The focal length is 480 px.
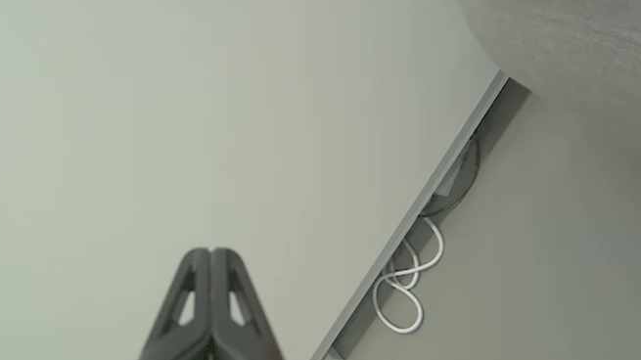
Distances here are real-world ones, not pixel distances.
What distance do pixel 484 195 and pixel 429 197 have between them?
3.26 inches

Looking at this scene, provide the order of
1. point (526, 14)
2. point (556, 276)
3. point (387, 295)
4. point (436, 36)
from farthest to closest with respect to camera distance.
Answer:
point (387, 295), point (436, 36), point (556, 276), point (526, 14)

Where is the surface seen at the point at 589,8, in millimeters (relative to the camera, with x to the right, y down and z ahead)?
(140, -90, 297)

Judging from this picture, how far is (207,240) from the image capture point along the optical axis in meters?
0.771

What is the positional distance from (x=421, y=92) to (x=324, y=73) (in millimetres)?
151

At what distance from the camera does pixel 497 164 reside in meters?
0.842

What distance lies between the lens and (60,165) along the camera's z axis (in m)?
0.676

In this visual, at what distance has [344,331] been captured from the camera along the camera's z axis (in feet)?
3.352

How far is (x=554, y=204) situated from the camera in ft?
2.343

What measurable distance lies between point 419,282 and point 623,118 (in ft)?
2.013

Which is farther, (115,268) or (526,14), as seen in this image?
(115,268)

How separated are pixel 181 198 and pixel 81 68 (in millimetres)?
240

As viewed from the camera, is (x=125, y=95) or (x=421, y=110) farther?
(x=421, y=110)

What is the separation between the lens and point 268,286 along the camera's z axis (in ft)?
2.743

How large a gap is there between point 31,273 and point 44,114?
282mm

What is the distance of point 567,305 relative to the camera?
0.633m

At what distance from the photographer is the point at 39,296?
2.447ft

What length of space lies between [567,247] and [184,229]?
21.14 inches

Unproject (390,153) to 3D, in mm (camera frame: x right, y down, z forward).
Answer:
(104, -39, 802)

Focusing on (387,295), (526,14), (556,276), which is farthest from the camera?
(387,295)

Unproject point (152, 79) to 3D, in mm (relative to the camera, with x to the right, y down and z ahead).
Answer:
(-238, -144, 668)

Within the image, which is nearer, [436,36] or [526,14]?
[526,14]

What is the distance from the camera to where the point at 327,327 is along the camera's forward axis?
91.3 cm
